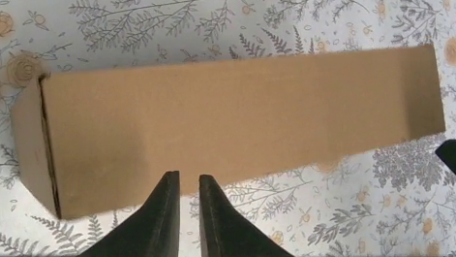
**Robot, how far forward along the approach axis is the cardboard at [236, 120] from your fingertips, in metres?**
0.049

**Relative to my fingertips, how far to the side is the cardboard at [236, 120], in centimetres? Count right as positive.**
+2.1

